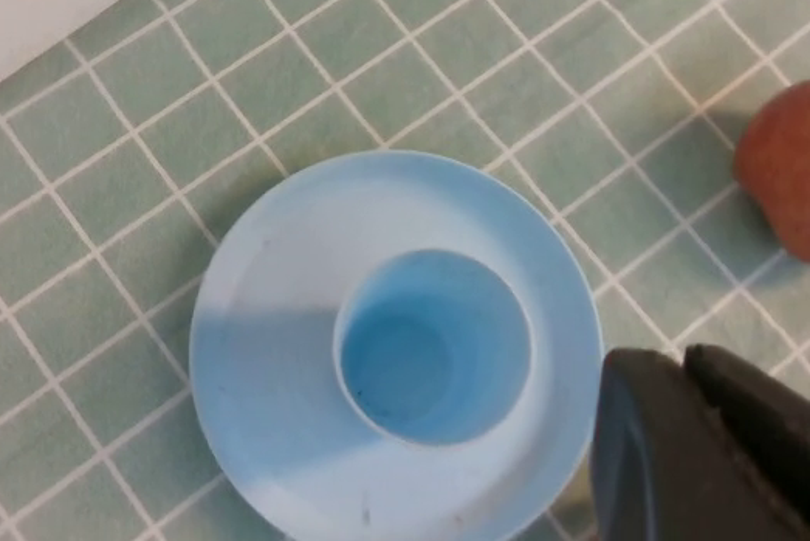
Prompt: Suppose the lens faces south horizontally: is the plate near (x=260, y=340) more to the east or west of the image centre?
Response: East

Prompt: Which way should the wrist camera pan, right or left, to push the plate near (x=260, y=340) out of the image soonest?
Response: Right

